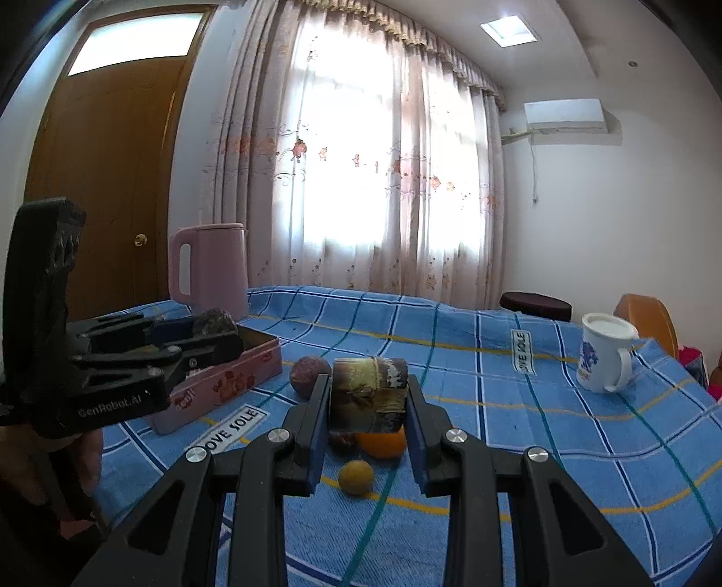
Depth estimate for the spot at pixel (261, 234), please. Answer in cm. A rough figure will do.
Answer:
I'd estimate 114 centimeters.
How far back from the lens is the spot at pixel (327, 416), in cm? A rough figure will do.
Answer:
The spot at pixel (327, 416) sits about 10 centimeters away.
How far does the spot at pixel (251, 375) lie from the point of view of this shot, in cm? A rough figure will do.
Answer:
Depth: 31 centimeters.
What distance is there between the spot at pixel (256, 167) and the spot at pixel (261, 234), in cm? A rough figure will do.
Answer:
Straight line: 32 centimeters.
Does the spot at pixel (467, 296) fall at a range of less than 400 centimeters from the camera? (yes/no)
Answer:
Yes
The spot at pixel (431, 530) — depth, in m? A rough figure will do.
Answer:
Roughly 0.14 meters.
